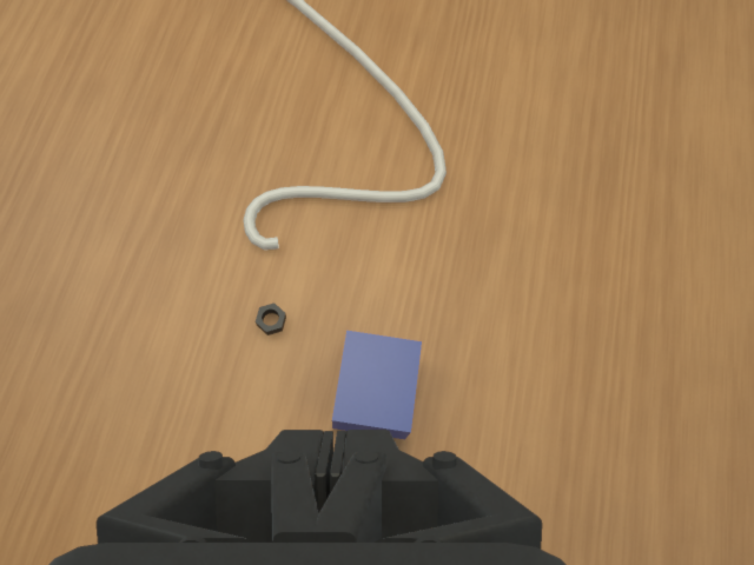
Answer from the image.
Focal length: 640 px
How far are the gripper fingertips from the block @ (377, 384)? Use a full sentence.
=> The block @ (377, 384) lies roughly 0.133 m from the fingertips.
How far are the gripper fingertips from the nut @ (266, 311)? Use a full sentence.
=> The nut @ (266, 311) lies roughly 0.170 m from the fingertips.
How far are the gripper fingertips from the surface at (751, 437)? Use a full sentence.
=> The surface at (751, 437) lies roughly 0.248 m from the fingertips.
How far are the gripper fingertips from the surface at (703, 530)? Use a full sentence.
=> The surface at (703, 530) lies roughly 0.223 m from the fingertips.
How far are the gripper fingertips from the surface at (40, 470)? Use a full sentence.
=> The surface at (40, 470) lies roughly 0.198 m from the fingertips.
